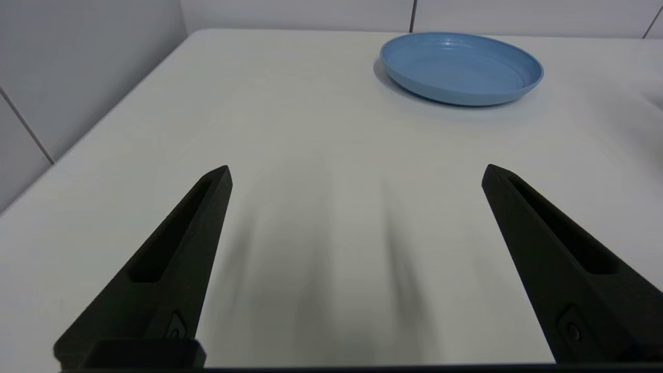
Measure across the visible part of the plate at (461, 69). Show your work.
True size ≈ 19.3 cm
Edge pixels: (381, 60), (541, 78)
Size in pixels = √((541 − 381)² + (78 − 60)²) = 161 px
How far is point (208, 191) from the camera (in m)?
0.104
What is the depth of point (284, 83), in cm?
41.9
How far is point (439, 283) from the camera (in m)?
0.211
